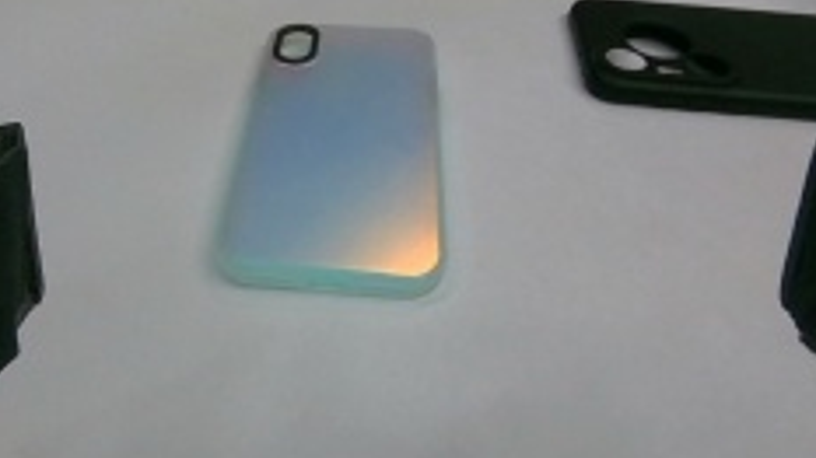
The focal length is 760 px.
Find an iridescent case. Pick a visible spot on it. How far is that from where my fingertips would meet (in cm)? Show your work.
Where the fingertips would meet: at (404, 181), depth ≈ 11.4 cm
Iridescent case: at (341, 159), depth ≈ 27.8 cm
Forward = object depth - fingertip depth = 27.8 - 11.4 = 16.4 cm
Right of the fingertips ≈ -0.9 cm
Down from the fingertips ≈ 0.3 cm
Total distance = sqrt(forward^2 + right^2 + down^2) = sqrt(16.4^2 + (-0.9)^2 + 0.3^2) = 16.4 cm
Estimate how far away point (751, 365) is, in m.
0.227
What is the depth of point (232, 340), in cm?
22.8
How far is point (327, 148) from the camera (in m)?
0.281
